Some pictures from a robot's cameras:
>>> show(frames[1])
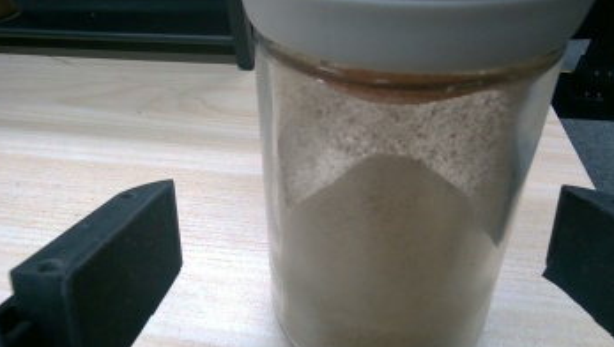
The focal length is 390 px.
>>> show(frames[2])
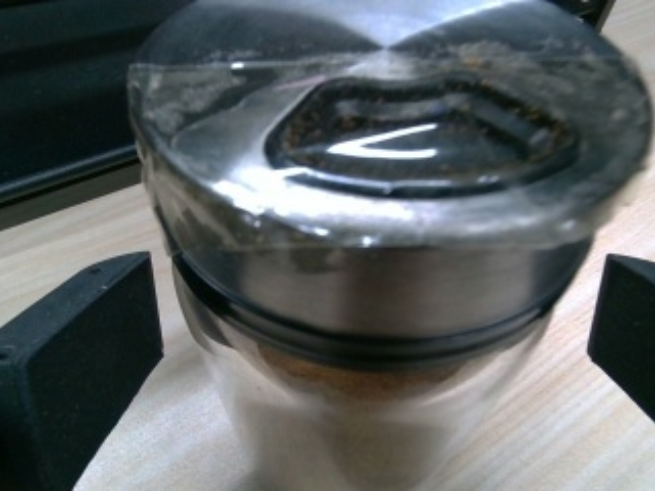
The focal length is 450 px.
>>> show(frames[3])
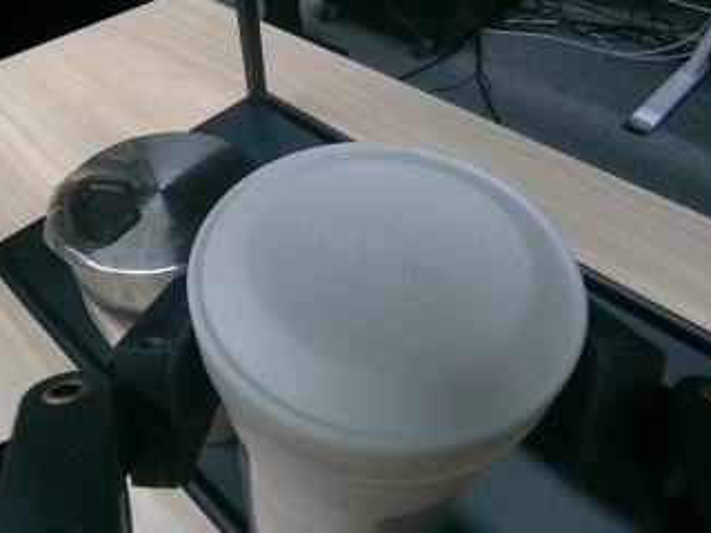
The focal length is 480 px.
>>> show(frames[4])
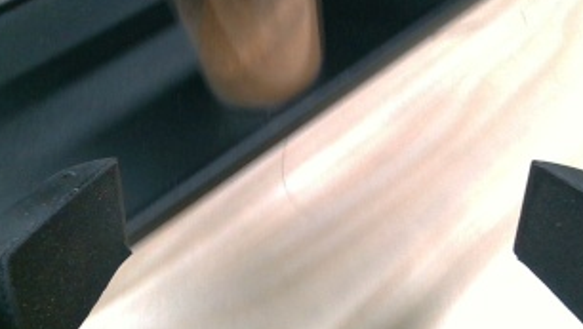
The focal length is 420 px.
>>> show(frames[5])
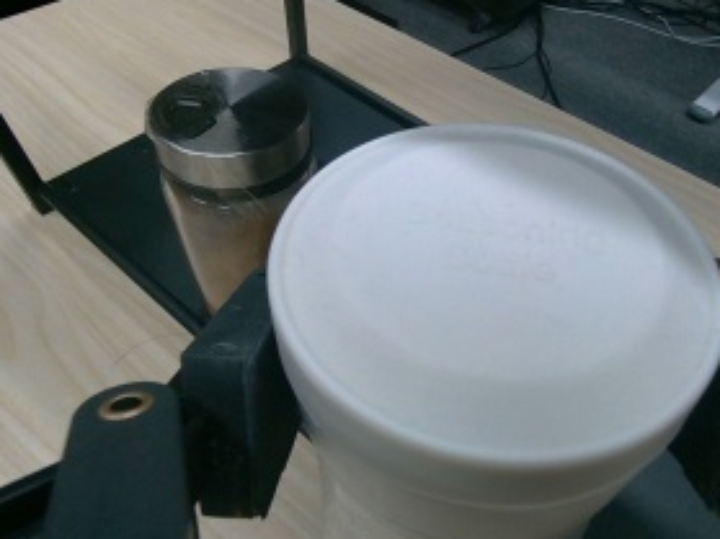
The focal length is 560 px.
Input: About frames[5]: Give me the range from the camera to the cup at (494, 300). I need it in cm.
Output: about 6.8 cm
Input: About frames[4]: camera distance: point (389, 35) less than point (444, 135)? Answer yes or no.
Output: no
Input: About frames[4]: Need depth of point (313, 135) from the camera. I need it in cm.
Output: about 23.2 cm
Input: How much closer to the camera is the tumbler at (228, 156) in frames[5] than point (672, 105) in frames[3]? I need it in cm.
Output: 139.0 cm
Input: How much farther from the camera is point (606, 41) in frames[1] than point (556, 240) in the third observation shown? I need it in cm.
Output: 96.6 cm
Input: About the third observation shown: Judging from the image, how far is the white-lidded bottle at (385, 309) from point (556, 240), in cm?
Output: about 3.1 cm
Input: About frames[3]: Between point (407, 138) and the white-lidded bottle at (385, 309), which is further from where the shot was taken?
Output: point (407, 138)
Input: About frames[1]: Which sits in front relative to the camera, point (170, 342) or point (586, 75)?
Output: point (170, 342)
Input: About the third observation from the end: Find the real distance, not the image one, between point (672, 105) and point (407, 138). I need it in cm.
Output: about 158.7 cm
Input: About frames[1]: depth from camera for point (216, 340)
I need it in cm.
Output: about 15.4 cm
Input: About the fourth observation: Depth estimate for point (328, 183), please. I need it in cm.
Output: about 21.5 cm
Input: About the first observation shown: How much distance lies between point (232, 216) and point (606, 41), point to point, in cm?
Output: about 129.1 cm
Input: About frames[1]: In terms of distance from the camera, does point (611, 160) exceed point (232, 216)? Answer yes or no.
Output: yes
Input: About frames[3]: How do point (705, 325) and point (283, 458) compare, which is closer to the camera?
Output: point (283, 458)
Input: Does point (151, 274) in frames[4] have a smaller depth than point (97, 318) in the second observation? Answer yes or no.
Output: no
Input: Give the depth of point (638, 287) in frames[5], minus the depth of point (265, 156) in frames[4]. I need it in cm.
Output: -15.9 cm
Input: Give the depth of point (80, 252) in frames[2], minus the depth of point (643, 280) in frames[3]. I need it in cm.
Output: -13.4 cm
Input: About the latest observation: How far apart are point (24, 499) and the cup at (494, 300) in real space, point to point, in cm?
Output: about 5.8 cm
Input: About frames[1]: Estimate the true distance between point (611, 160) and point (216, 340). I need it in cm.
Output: about 116.5 cm
